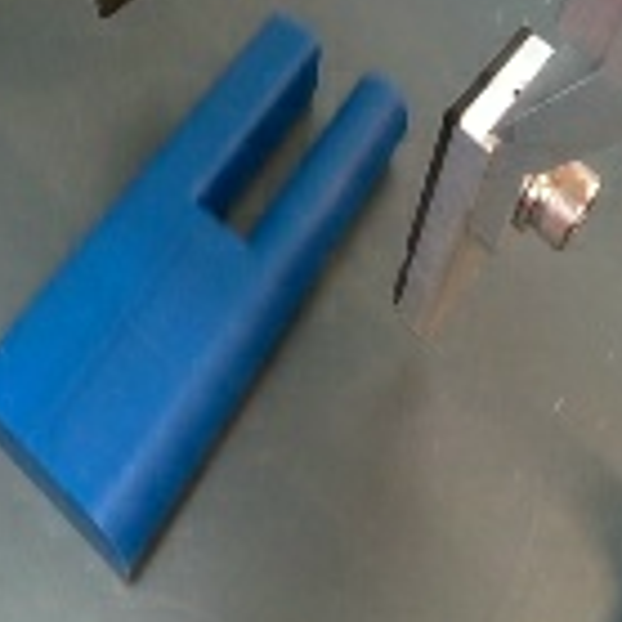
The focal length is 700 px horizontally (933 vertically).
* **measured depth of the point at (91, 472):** 11.5 cm
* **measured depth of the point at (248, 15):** 19.2 cm
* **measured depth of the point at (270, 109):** 15.9 cm
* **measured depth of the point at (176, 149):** 14.8 cm
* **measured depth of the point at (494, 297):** 16.0 cm
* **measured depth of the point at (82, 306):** 12.8 cm
